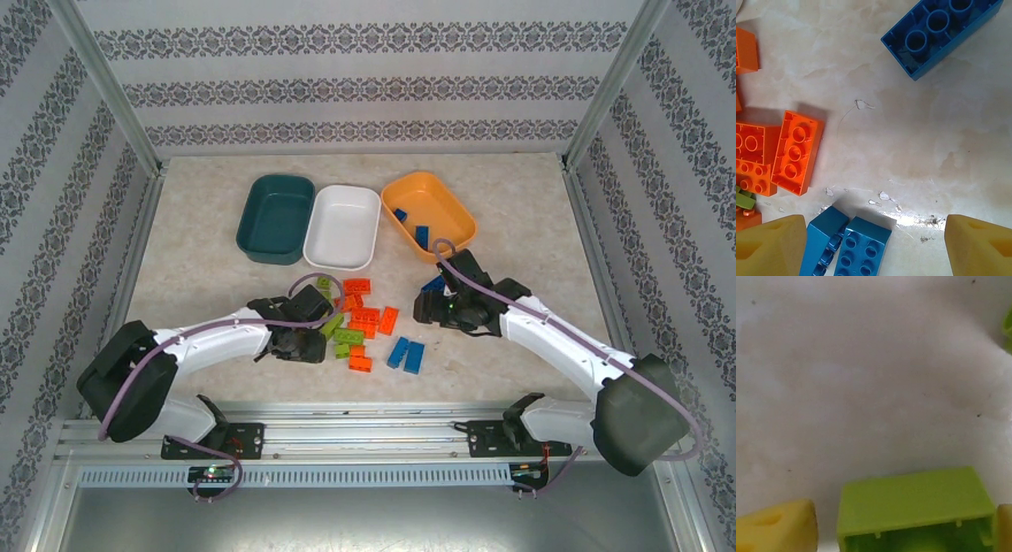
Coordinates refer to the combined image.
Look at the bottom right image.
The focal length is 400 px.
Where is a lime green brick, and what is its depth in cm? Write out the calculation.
Location: (915, 536)
Endpoints: (839, 548), (994, 540)
Size in pixels = sqrt((994 - 839)**2 + (548 - 540)**2) = 155 px
True size ~ 3.1 cm
Distance = focal length * true size / size in pixels = 400 * 3.1 / 155 = 8.0 cm
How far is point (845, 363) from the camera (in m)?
0.092
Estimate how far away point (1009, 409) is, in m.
0.098
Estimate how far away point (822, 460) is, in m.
0.097
